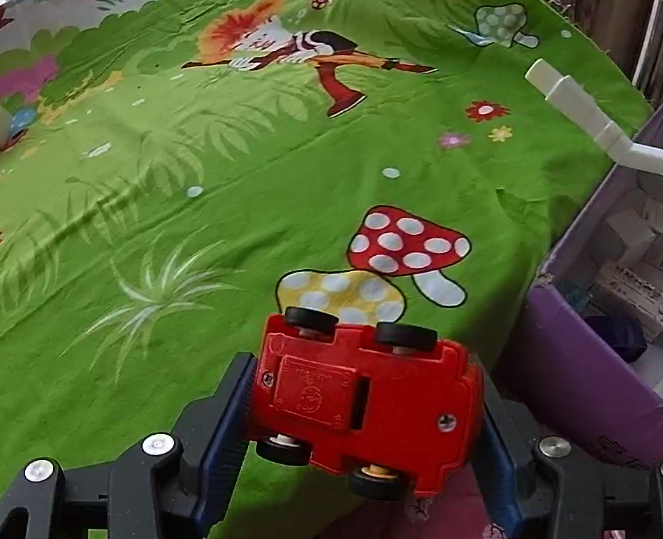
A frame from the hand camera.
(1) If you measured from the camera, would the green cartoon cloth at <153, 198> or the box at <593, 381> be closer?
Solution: The box.
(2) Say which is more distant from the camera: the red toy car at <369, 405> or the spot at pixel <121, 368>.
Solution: The spot at pixel <121, 368>, I'd say.
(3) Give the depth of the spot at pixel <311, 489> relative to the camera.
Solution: The depth is 15.9 centimetres.
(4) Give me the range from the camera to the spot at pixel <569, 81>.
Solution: That's 15.6 centimetres.
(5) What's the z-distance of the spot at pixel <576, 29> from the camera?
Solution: Close to 33.1 centimetres.
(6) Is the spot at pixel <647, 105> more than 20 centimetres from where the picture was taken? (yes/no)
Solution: Yes.
